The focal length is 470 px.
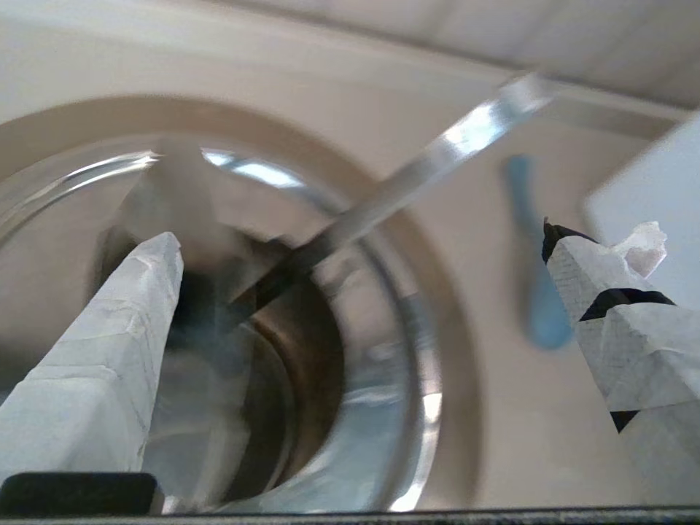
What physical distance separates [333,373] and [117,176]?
6.04 inches

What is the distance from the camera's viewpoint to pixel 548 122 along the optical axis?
398 millimetres

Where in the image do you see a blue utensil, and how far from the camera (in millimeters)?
(534, 292), 320 millimeters

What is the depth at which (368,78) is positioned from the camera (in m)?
0.334

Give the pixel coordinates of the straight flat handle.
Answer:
(428, 167)

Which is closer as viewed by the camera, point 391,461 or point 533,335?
point 391,461

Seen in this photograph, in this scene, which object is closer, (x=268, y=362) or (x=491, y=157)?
(x=268, y=362)

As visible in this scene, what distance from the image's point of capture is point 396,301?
280 mm

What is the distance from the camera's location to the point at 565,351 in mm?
311

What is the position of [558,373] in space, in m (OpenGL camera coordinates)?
(0.132, -0.070, -0.303)

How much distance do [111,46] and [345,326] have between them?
21.7 cm

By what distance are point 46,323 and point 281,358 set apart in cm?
11.1

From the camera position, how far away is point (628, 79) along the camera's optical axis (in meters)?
0.405

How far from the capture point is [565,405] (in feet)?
0.967

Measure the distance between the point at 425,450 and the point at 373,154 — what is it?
18.6cm

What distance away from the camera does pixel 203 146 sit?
26.4 centimetres

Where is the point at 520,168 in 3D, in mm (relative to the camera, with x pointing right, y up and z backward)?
(130, 71, -363)

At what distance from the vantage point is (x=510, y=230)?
1.102 ft

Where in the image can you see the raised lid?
(173,189)
